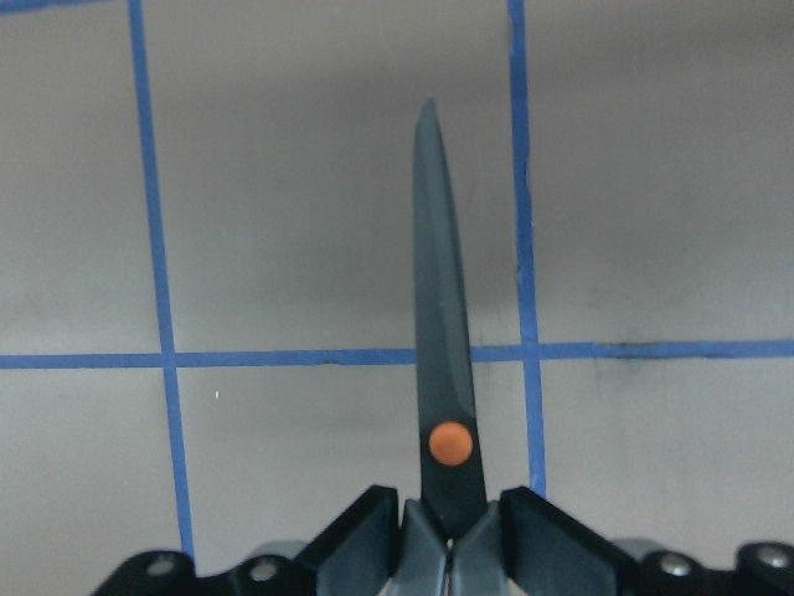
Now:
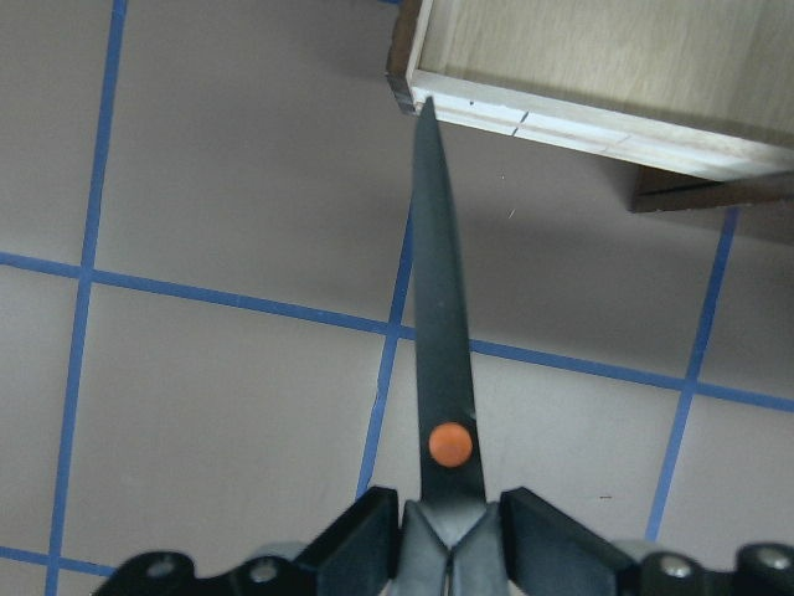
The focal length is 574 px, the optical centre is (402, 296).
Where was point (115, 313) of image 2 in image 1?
[176, 28]
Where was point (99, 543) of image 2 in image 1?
[214, 324]
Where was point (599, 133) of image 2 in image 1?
out of view
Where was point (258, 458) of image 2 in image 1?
[378, 166]
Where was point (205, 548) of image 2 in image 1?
[337, 302]
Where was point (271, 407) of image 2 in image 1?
[379, 93]
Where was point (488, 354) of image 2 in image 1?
out of view
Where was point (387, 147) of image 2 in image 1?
out of view
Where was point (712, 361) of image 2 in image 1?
out of view
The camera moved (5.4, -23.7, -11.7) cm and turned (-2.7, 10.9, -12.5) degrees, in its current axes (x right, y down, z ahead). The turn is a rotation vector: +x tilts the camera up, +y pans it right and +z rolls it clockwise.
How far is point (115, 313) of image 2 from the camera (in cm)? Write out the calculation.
In image 1: (176, 28)
Lens distortion: small
With the camera's turn undone = (176, 28) rotated by (2.7, -10.9, 12.5) degrees = (108, -93)
Disparity in y = -93 - 313 = -406 px
Pixels from centre = -93 - 296 = -389 px
Depth = (focal length · move down - pixels from centre · move ahead) / disparity = (574 · (-23.7) - (-389) · (-11.7)) / (-406) = (-13603.8 - 4551.3) / (-406) = -18155.1 / (-406) = 44.7 cm
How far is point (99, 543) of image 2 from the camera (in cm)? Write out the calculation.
In image 1: (214, 324)
Lens distortion: small
With the camera's turn undone = (214, 324) rotated by (2.7, -10.9, 12.5) degrees = (85, 241)
Disparity in y = 241 - 543 = -302 px
Pixels from centre = 241 - 296 = -55 px
Depth = (focal length · move down - pixels from centre · move ahead) / disparity = (574 · (-23.7) - (-55) · (-11.7)) / (-302) = (-13603.8 - 643.5) / (-302) = -14247.3 / (-302) = 47.2 cm
